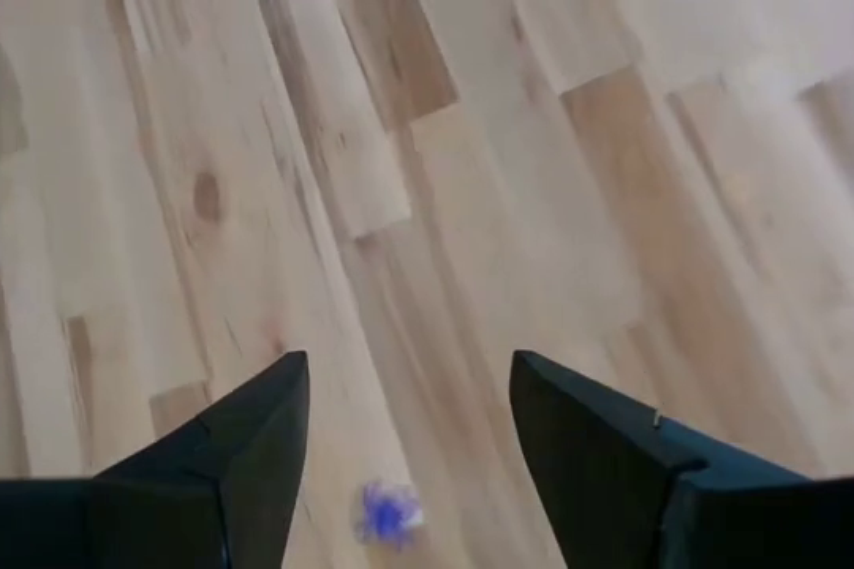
[INFO] TCP to the purple spider decoration at column 392, row 511 along tool axis: 96 mm
[INFO] Image-frame vertical shift to point the gripper at the purple spider decoration at column 392, row 511: Down
